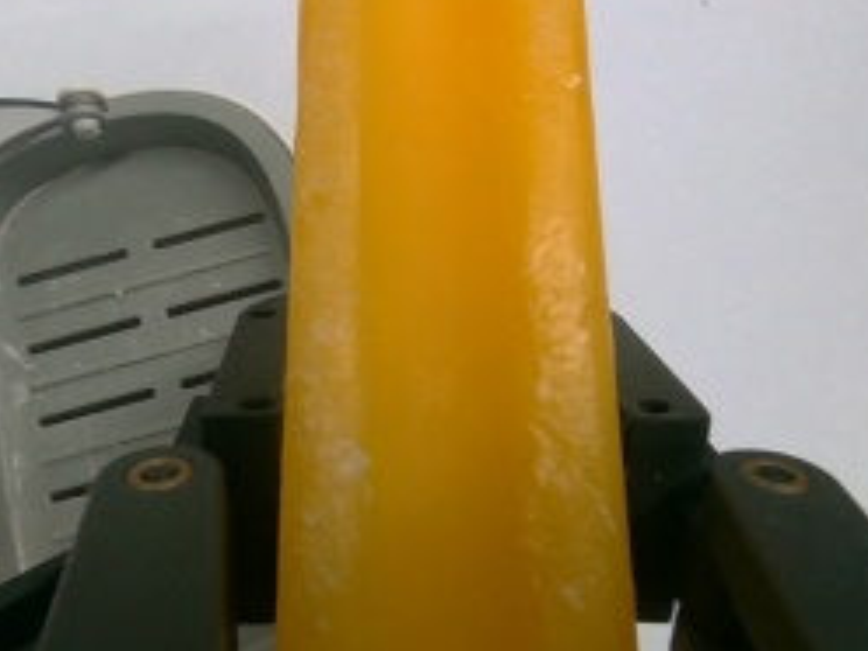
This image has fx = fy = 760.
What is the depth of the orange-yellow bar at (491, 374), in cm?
7.6
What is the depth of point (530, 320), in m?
0.076
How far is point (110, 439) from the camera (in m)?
0.161
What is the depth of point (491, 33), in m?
0.083
